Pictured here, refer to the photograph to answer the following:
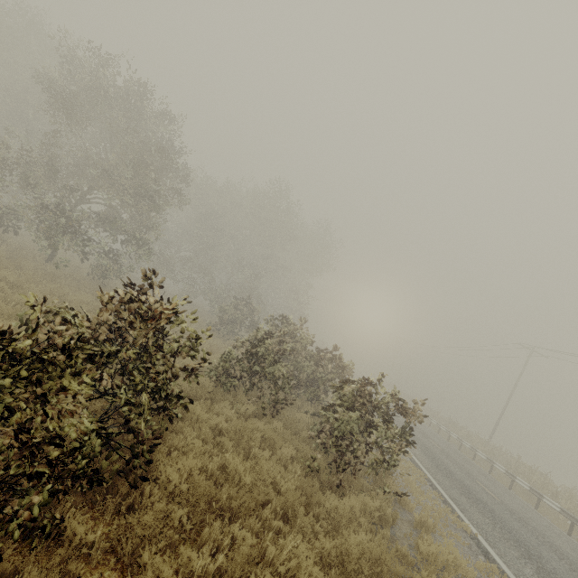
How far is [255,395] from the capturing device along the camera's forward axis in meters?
10.2

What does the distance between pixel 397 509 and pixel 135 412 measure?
7.50 metres

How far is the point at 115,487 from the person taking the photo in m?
3.93

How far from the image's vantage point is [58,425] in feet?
8.72

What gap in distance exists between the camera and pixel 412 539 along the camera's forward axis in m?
6.54

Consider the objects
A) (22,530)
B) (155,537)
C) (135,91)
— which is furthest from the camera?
(135,91)

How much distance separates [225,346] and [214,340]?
52.1 inches

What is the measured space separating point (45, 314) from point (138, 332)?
5.93 feet

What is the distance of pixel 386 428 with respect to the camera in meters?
7.48

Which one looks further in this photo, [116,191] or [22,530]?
[116,191]

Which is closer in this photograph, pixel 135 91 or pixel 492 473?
pixel 135 91

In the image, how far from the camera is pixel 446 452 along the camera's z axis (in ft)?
58.9

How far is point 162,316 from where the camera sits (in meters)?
3.76

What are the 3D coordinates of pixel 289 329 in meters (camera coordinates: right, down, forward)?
(0.02, 1.92, 13.80)

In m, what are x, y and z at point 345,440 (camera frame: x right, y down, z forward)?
(1.45, 3.87, 7.40)

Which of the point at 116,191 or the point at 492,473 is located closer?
the point at 116,191

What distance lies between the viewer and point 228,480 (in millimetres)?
5309

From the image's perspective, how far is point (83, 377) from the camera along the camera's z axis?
326 cm

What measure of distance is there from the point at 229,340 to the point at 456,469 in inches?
590

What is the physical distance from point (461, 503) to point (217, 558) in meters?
10.3

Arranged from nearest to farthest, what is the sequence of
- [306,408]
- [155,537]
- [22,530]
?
[22,530] → [155,537] → [306,408]

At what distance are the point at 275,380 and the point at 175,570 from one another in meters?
6.17
